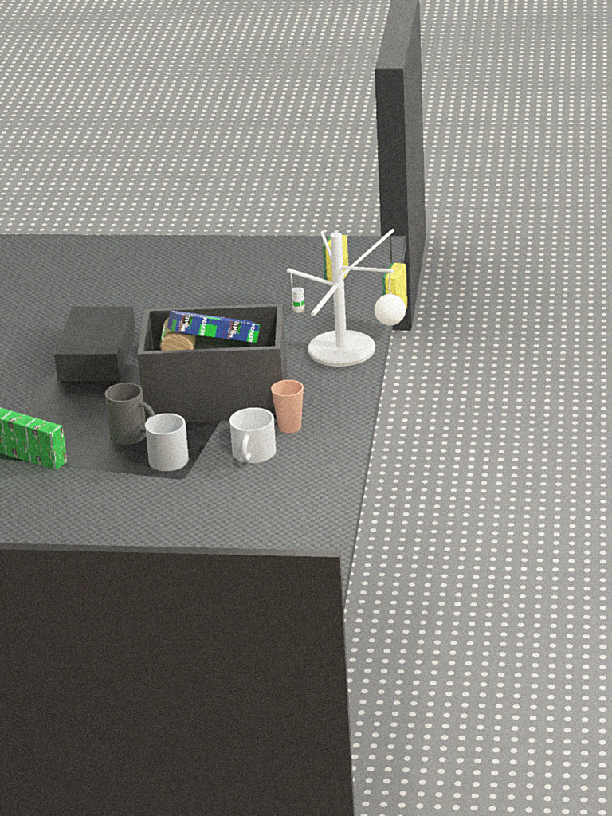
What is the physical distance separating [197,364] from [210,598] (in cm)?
74.3

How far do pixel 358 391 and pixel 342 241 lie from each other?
36.4 centimetres

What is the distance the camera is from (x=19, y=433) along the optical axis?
4.630 m

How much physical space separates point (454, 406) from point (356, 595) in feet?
3.013

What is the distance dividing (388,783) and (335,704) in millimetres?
683

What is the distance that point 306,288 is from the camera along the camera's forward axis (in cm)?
526.2

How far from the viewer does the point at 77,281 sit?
17.554 ft

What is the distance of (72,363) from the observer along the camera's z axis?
4915 mm

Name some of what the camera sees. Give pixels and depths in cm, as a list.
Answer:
- box [213,326]: 472.9 cm

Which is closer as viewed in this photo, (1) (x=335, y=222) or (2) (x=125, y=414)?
(2) (x=125, y=414)

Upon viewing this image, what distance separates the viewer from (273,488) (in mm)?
4523

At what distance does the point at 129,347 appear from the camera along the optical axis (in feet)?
16.525

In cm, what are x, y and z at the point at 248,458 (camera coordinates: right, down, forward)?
(-11.8, 10.4, 457.7)

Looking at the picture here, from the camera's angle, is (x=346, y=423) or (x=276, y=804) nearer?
(x=276, y=804)

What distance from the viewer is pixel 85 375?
4.928m

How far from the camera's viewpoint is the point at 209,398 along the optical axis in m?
4.733

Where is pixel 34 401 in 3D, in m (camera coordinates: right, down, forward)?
(-0.591, -0.015, 4.872)
